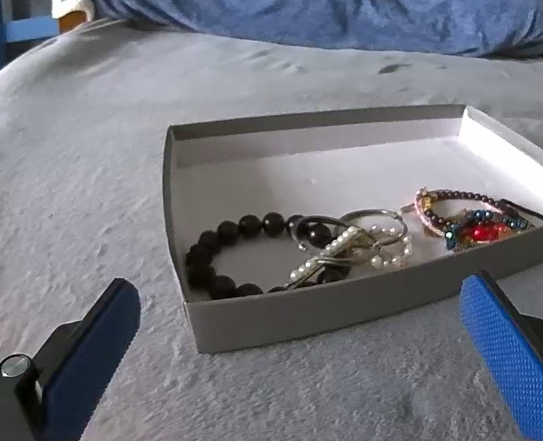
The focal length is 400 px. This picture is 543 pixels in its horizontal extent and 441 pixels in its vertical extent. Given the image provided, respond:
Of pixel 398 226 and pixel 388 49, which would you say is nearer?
pixel 398 226

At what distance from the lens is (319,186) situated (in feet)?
0.980

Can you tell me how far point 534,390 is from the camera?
0.216ft

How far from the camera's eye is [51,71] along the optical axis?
50.6 cm

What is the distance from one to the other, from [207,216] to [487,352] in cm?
20.4

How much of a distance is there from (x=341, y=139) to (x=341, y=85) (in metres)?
0.214

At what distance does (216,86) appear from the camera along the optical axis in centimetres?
50.4

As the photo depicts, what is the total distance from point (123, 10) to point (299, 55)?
1.537ft

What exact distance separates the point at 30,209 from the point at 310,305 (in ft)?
0.715

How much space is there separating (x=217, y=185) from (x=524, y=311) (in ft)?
0.741

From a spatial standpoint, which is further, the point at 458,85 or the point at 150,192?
the point at 458,85

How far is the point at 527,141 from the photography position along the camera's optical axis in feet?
0.968

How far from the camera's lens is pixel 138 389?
0.522ft

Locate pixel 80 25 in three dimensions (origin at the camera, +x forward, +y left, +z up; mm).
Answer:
(784, 461, 439)

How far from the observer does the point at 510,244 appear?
19.1 cm

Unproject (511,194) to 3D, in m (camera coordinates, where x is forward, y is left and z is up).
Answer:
(0.288, -0.197, 0.016)

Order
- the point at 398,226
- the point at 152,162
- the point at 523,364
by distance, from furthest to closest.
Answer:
the point at 152,162, the point at 398,226, the point at 523,364

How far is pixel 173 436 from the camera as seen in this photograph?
0.465ft

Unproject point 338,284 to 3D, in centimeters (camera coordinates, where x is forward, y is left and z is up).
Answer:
(16.6, -2.8, -2.7)

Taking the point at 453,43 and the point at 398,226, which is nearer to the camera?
the point at 398,226

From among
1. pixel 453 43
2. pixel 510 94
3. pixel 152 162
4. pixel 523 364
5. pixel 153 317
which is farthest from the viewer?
pixel 453 43

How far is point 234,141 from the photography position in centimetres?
32.0

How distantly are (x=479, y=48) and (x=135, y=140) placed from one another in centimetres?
85.9
